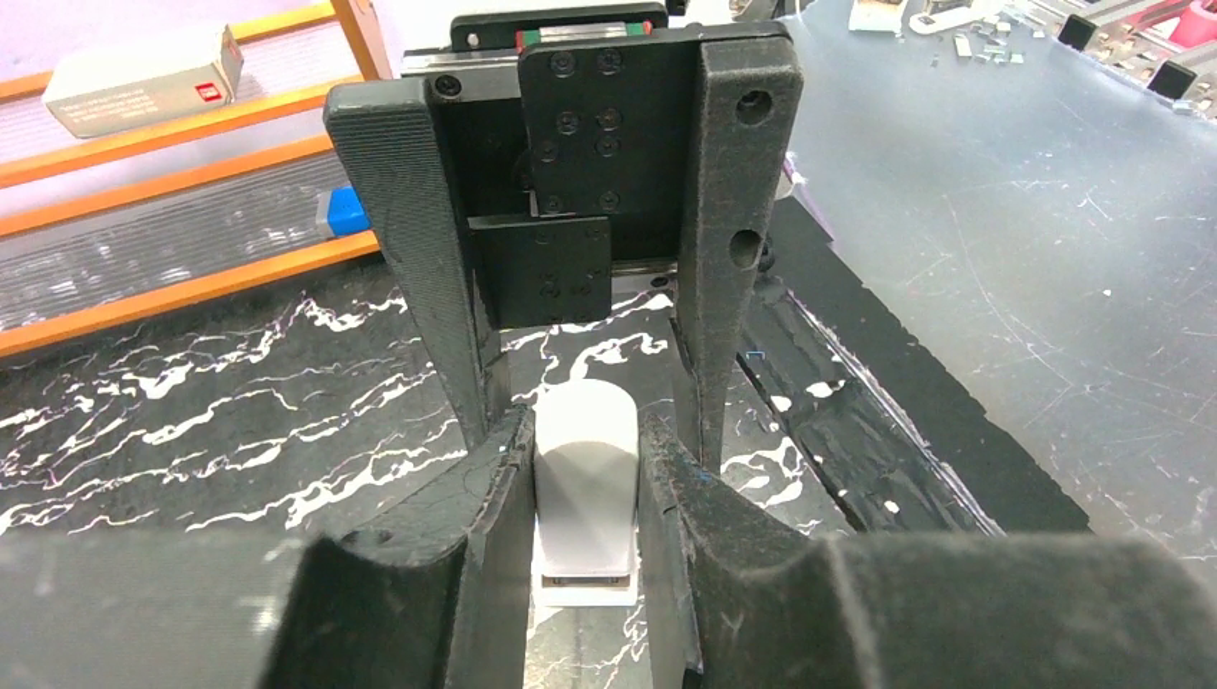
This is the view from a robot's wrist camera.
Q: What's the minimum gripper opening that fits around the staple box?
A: About 6.0 centimetres
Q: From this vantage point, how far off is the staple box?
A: About 40.7 centimetres
